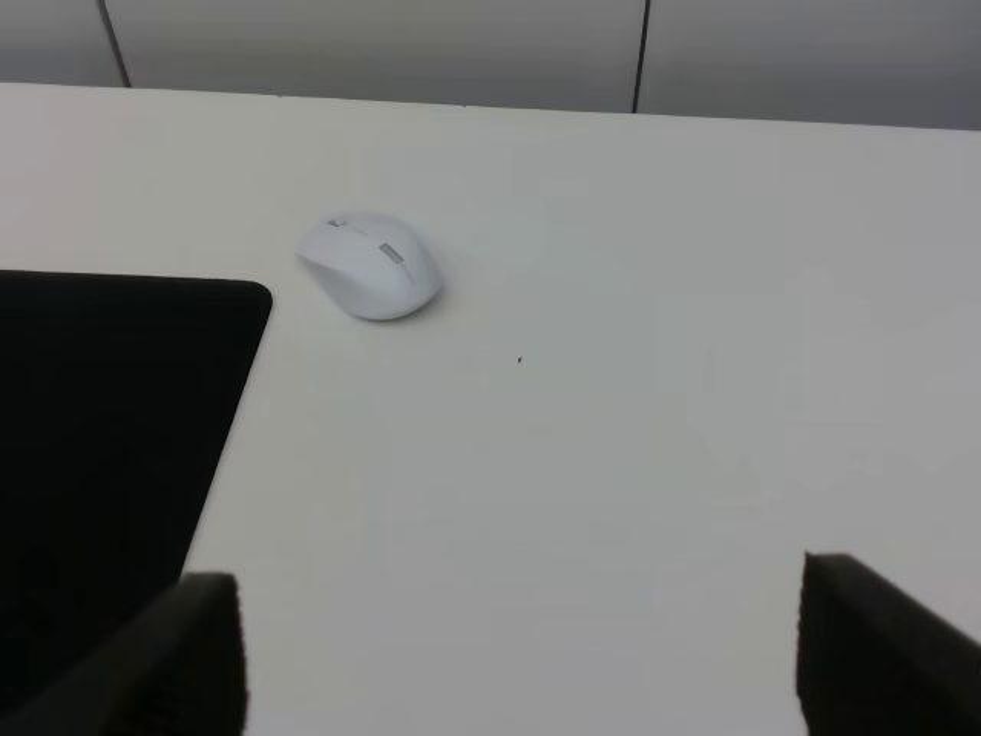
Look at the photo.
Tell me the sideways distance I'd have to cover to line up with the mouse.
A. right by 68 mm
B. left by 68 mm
B.
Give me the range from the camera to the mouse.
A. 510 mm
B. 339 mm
A.
